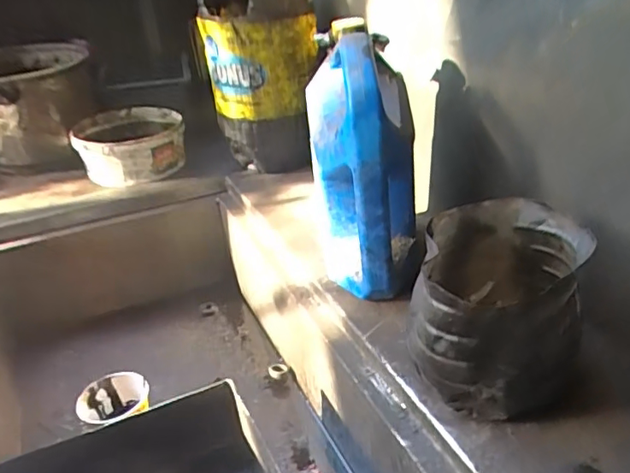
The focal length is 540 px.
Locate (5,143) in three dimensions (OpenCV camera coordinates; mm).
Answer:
(-562, -170, 1047)

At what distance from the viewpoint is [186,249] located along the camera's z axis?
112.5cm

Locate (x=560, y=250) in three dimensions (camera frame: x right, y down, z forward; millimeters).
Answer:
(247, 14, 520)

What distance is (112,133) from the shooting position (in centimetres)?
112.7

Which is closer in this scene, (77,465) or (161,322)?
(77,465)

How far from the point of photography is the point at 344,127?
55.9cm

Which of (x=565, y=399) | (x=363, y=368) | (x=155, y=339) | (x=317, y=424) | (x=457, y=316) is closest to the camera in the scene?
(x=457, y=316)

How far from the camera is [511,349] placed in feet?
1.463

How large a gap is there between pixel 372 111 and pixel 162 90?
85.0 centimetres

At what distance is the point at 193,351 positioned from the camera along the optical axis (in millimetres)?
966

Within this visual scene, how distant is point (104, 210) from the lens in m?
0.996

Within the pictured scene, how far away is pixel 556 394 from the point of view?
19.73 inches

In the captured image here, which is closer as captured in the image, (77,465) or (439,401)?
(439,401)

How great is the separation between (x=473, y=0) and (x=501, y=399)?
0.473 meters

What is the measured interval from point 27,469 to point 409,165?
0.570 metres

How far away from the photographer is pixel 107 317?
1.041 meters

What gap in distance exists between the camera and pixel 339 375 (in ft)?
2.061

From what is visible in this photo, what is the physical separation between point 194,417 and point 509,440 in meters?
0.386

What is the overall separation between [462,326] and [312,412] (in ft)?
1.408

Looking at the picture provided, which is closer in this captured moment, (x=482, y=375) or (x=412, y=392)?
(x=482, y=375)

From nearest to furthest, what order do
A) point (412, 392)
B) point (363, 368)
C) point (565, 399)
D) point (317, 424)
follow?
1. point (565, 399)
2. point (412, 392)
3. point (363, 368)
4. point (317, 424)

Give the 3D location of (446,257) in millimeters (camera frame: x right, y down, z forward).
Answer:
(144, 22, 577)

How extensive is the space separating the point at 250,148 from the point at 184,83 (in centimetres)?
28.5
